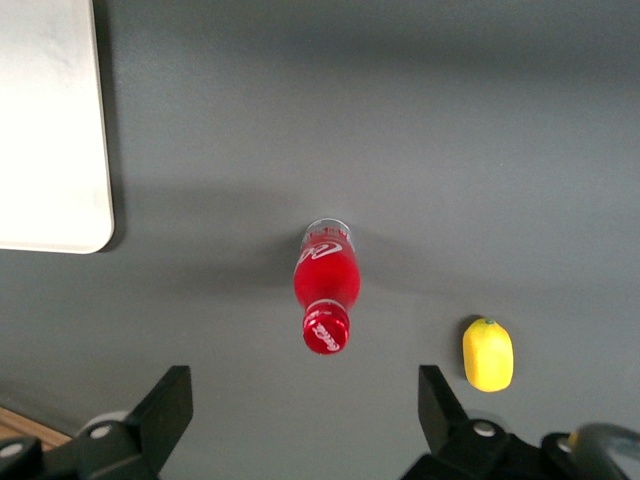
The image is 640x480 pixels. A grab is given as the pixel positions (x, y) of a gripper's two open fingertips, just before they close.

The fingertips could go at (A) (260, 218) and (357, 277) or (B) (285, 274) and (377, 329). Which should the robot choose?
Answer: B

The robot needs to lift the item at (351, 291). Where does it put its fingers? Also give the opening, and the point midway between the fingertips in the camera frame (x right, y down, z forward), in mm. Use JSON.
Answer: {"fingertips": [[288, 301], [365, 302]], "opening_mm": 50, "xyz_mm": [2, 40, 250]}

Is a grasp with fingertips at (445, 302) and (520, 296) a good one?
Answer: No

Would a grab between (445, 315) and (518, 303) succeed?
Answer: No

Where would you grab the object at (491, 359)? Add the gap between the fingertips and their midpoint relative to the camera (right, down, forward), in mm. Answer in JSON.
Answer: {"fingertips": [[448, 351], [516, 341]], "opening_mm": 74, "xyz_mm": [170, 115, 415]}

